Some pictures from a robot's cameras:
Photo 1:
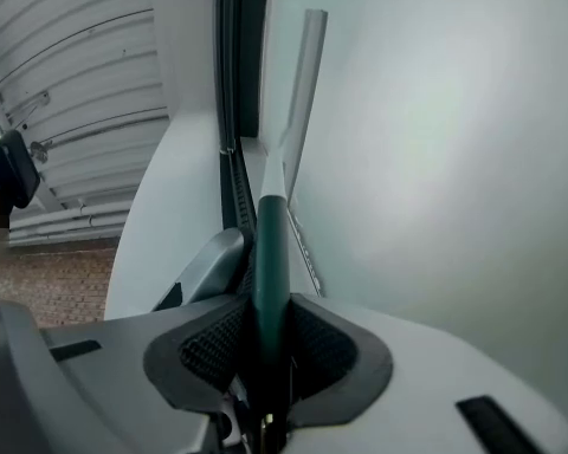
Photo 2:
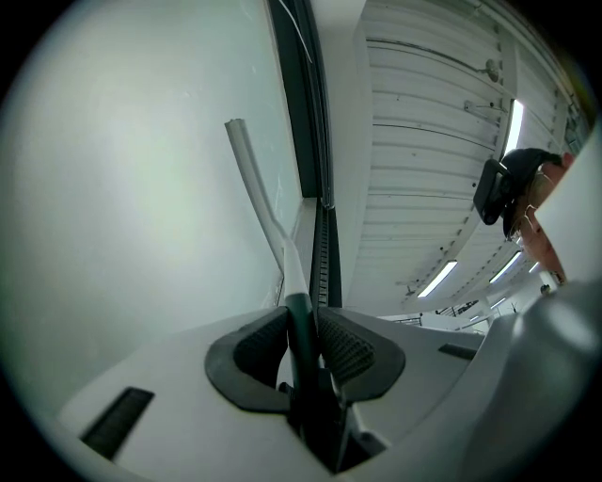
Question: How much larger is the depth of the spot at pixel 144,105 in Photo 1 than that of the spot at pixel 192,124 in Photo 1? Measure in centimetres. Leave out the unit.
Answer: 27.9

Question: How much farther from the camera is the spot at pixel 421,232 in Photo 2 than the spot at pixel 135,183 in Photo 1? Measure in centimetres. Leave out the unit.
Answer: 26.8

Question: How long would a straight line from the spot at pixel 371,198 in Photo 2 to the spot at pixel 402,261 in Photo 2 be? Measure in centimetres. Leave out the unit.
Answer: 141.4

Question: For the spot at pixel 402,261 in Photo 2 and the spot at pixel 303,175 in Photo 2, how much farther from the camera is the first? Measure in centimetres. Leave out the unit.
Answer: 169.5

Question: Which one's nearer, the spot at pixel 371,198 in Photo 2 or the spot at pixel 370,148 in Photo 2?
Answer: spot at pixel 370,148 in Photo 2

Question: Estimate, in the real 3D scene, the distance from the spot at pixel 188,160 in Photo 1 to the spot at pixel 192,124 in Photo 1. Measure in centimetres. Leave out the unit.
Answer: 31.1

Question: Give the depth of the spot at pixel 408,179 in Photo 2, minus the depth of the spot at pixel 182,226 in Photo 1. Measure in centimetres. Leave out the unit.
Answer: 89.5

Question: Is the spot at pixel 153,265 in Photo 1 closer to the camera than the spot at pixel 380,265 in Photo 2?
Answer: yes

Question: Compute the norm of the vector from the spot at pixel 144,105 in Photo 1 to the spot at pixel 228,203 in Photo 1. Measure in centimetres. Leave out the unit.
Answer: 139.8

